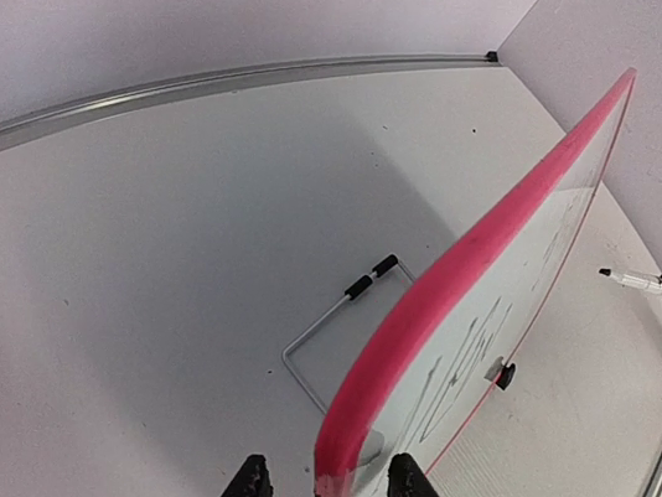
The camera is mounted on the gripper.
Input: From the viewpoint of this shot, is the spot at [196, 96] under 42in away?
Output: yes
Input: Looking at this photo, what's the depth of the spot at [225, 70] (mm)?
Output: about 493mm
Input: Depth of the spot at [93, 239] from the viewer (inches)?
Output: about 12.3in
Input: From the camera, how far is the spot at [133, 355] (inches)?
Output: about 11.2in
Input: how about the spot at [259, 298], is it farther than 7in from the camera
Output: yes
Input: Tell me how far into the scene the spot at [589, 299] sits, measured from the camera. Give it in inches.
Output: about 20.4in
